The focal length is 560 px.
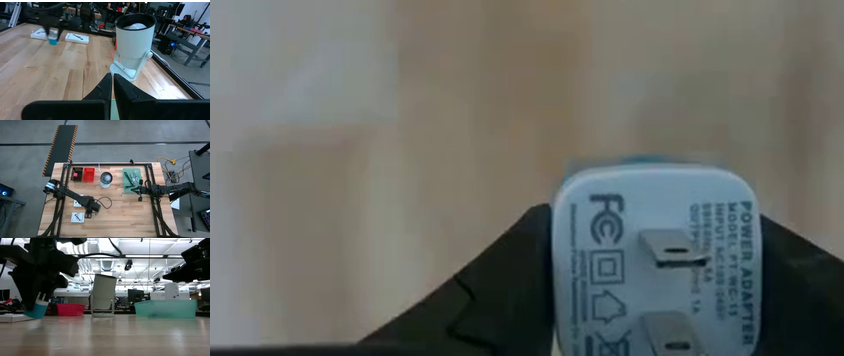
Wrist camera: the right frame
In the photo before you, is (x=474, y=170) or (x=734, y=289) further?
(x=474, y=170)

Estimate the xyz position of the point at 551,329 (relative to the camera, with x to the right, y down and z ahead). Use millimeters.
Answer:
(4, 23, 86)

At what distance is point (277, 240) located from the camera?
14.9cm

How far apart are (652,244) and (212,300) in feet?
0.406

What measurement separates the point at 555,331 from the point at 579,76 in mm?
65

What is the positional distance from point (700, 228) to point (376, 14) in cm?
8.5

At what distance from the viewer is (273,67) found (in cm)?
13.2

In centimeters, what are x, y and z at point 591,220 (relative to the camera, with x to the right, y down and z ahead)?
(1.0, 0.7, 8.7)

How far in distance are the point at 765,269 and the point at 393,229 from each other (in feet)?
0.313

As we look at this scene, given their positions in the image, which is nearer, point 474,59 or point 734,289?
point 734,289

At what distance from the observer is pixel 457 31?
0.127m

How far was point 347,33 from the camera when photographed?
0.128 meters

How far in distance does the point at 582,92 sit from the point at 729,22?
0.038m

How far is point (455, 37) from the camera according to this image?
128 mm

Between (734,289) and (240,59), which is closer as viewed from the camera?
(734,289)

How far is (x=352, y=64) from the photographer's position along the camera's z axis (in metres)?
0.131

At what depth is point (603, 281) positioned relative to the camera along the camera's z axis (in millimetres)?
87

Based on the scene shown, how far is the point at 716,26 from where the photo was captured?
0.410 feet

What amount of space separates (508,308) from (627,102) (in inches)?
3.07

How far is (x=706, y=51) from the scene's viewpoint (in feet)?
0.418

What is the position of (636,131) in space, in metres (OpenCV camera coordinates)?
(0.027, -0.012, 0.136)
